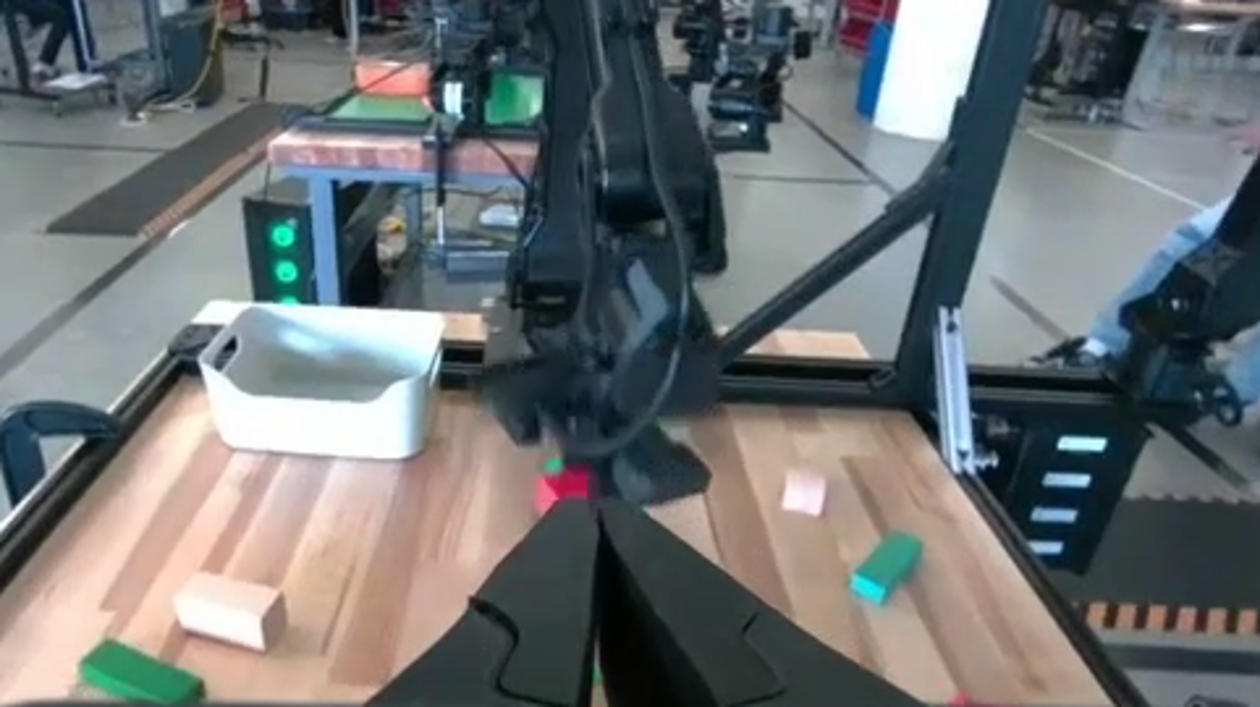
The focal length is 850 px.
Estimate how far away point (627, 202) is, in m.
0.474
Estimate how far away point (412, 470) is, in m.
0.721
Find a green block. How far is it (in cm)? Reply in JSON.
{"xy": [894, 559], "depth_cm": 61.8}
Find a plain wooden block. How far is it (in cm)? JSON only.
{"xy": [229, 608], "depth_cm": 53.1}
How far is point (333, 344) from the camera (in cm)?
83.4
